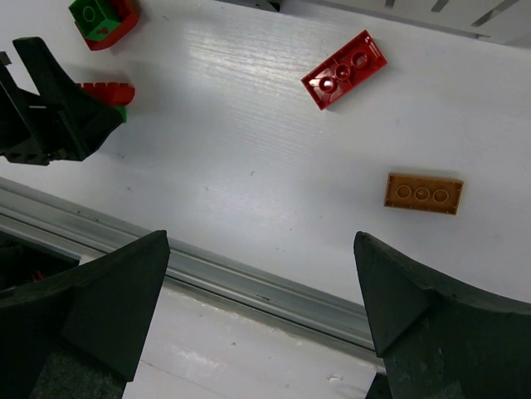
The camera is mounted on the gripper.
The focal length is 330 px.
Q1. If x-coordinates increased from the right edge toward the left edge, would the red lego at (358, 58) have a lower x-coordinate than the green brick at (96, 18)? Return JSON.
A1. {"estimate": "yes"}

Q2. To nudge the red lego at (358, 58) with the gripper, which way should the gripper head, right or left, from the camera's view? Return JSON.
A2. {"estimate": "right"}

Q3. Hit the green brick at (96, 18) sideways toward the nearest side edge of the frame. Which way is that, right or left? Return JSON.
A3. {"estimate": "left"}

